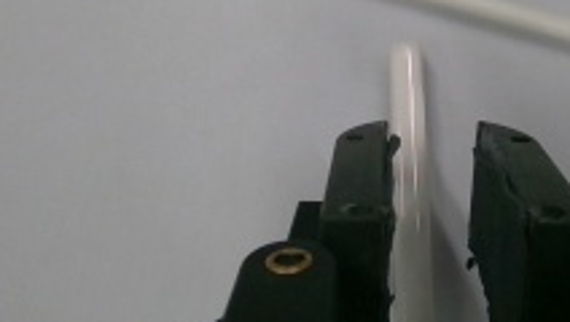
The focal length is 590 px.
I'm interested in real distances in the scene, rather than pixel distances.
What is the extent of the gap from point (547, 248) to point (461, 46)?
7.5 cm

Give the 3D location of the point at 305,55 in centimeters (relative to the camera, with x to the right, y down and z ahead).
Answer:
(0.5, -2.5, 13.7)

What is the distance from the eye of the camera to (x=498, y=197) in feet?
0.260

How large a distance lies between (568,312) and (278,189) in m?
0.069

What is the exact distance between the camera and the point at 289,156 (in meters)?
0.128

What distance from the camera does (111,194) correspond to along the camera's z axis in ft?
0.429

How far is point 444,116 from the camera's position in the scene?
0.126 m

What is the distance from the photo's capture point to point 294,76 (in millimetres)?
135

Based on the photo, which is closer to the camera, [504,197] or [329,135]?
[504,197]

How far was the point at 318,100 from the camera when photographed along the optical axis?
132 mm

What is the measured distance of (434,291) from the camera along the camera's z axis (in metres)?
0.110

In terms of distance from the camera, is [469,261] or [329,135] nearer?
[469,261]

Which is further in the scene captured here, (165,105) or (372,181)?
(165,105)

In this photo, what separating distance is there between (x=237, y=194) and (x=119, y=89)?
0.039 m

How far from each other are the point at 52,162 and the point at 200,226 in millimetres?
37

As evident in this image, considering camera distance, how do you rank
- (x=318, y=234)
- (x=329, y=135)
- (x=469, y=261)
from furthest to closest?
(x=329, y=135) → (x=469, y=261) → (x=318, y=234)

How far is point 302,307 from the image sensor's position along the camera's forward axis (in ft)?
0.202

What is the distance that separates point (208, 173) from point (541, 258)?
0.078 meters

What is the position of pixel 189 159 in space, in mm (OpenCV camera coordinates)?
(-20, 0, 131)

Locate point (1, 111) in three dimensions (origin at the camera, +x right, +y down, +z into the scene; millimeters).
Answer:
(-63, -12, 142)

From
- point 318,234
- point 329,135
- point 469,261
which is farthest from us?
point 329,135

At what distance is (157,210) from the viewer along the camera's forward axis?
0.420ft

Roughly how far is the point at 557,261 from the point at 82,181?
10.1 centimetres
